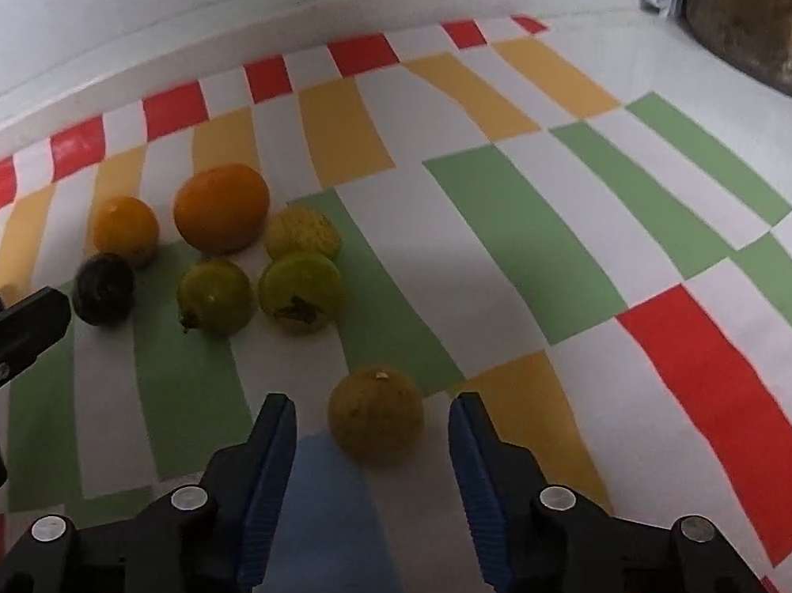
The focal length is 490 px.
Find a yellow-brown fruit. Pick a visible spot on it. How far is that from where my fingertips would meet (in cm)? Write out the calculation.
Where the fingertips would meet: at (376, 409), depth ≈ 12.9 cm
Yellow-brown fruit: at (375, 413), depth ≈ 12.9 cm
Ahead = object depth - fingertip depth = 12.9 - 12.9 = 0.0 cm
Right of the fingertips ≈ 0.0 cm
Down from the fingertips ≈ 0.1 cm
Total distance = sqrt(ahead^2 + right^2 + down^2) = sqrt(0.0^2 + 0.0^2 + 0.1^2) = 0.1 cm
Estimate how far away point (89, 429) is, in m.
0.154
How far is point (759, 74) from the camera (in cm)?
27.7
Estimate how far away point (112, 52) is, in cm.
27.6
